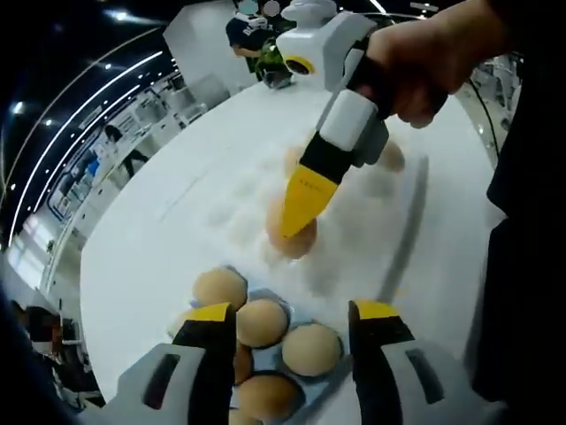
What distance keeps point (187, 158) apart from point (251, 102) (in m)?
0.40

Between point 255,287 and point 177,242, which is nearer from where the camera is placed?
point 255,287

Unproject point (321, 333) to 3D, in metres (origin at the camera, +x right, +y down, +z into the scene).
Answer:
(0.021, 0.077, 0.105)

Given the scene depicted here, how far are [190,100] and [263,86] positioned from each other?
1.96 m

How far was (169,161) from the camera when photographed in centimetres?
54.5

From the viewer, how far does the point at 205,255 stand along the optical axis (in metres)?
0.23

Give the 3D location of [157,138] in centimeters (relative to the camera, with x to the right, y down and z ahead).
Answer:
(-177.7, -104.5, 193.0)

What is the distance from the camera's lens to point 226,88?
7.058ft

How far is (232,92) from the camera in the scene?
222.3 centimetres

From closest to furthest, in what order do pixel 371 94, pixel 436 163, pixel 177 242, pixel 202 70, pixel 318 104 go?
pixel 371 94 → pixel 436 163 → pixel 177 242 → pixel 318 104 → pixel 202 70

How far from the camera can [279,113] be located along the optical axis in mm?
487

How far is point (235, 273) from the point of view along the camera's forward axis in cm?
16.5

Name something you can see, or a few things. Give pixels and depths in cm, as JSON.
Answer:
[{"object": "white worktop", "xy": [159, 239], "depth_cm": 29.1}, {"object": "white moulded egg tray", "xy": [371, 221], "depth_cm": 16.2}]

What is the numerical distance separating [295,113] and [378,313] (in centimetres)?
49.3

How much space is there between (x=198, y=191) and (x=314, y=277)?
11.74 inches

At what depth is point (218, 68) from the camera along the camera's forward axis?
2053mm

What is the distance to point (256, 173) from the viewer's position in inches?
10.36

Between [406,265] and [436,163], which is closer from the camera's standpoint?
[406,265]
